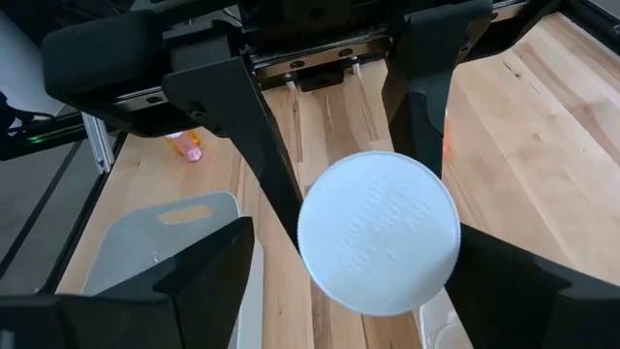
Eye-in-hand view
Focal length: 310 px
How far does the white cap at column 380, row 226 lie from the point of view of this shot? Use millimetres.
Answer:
Along the camera's viewing axis, the white cap at column 380, row 226 is 85 millimetres out.
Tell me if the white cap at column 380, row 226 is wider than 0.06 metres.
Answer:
No.
